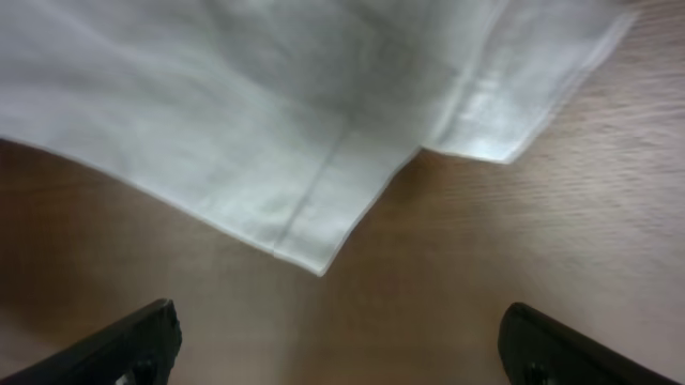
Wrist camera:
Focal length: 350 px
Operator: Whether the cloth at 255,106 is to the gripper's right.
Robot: No
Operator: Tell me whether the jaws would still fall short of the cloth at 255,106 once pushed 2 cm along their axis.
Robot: Yes
